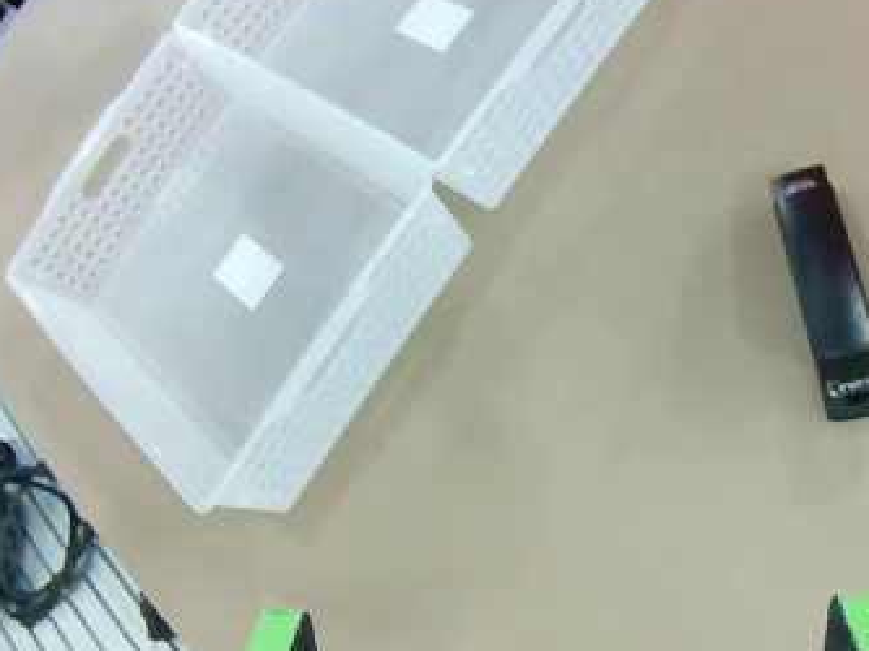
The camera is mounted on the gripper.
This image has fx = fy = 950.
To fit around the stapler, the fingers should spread 3 centimetres.
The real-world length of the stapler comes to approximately 12 centimetres.
